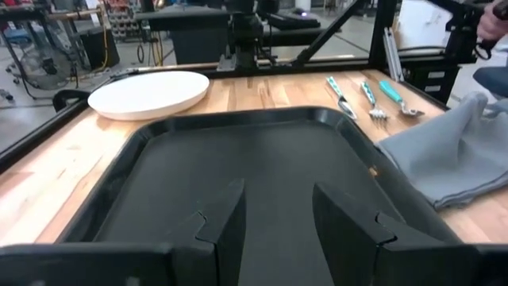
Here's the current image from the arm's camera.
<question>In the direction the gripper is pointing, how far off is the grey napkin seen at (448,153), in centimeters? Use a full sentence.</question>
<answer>Measured along the approach axis, the fingertips are short of the grey napkin seen at (448,153) by 19.3 cm.</answer>
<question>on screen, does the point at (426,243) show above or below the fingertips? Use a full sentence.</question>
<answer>In the picture, the point at (426,243) is below the fingertips.</answer>
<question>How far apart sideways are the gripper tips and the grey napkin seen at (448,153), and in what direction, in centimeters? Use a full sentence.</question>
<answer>Compared with the fingertips, the grey napkin seen at (448,153) sits off to the side by 22.4 cm right.</answer>
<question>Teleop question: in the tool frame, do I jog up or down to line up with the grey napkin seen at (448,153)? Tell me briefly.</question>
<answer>It's down.</answer>
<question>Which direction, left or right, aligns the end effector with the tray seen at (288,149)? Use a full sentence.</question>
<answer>Measured against the claw, the tray seen at (288,149) lies right.</answer>
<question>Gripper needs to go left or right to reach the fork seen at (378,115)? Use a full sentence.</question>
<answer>To grasp the fork seen at (378,115), the jaws have to slide right.</answer>
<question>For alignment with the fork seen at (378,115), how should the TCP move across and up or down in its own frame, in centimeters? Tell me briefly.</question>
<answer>Go 21.2 cm right and 5.3 cm down.</answer>
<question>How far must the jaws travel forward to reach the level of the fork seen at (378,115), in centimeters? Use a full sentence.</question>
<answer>The forward distance from the fingertips along the approach axis to the fork seen at (378,115) is 36.5 cm.</answer>
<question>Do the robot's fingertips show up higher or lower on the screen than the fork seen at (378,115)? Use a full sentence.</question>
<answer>In the picture, the robot's fingertips appear lower than the fork seen at (378,115).</answer>
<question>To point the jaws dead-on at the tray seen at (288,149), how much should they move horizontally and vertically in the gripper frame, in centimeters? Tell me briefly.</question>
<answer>Go 3.6 cm right and 7.9 cm down.</answer>
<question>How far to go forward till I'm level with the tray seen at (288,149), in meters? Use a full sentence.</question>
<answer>The forward offset of the tray seen at (288,149) from the gripper's fingertips along the approach axis is 0.256 m.</answer>
